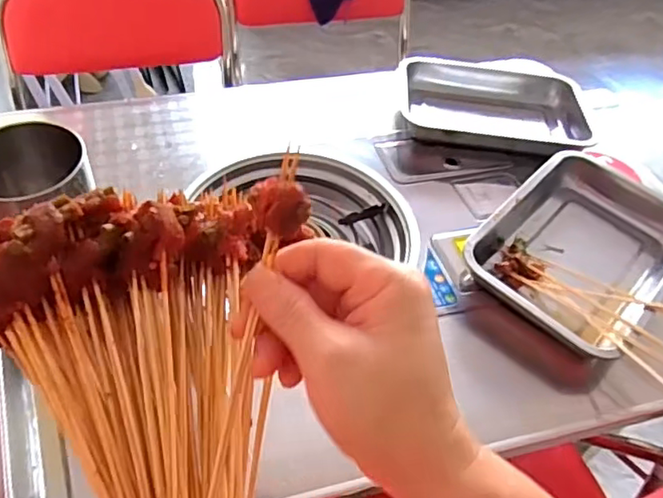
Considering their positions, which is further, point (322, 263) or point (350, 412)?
point (322, 263)

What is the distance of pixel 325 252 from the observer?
258mm

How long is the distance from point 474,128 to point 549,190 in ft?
0.620

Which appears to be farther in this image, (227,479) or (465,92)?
(465,92)

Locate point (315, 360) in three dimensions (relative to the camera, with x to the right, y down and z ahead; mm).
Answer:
(-7, 43, 231)

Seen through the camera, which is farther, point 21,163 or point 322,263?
point 21,163

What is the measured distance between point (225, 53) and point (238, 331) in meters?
0.979

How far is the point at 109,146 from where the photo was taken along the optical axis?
0.895m

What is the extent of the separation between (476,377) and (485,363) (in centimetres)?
2.3

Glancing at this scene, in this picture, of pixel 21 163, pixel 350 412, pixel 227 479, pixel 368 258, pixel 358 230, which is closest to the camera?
pixel 350 412

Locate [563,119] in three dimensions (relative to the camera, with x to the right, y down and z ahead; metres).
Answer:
(0.396, -0.223, 1.013)

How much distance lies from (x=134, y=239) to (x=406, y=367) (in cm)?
13.5

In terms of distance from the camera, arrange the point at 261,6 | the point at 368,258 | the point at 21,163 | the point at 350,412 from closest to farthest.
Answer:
the point at 350,412 < the point at 368,258 < the point at 21,163 < the point at 261,6

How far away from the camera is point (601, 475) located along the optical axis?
143.1 centimetres

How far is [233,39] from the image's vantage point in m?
1.184

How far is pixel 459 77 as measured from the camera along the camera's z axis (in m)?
1.039

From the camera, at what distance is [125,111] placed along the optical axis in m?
0.936

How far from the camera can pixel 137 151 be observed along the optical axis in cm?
87.6

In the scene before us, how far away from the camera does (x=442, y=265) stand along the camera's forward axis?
805 millimetres

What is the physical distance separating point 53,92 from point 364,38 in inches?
47.39

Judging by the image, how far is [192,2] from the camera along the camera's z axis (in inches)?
41.56

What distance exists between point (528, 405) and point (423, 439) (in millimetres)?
590

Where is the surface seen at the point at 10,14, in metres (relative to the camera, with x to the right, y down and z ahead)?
(-0.560, -0.409, 0.966)
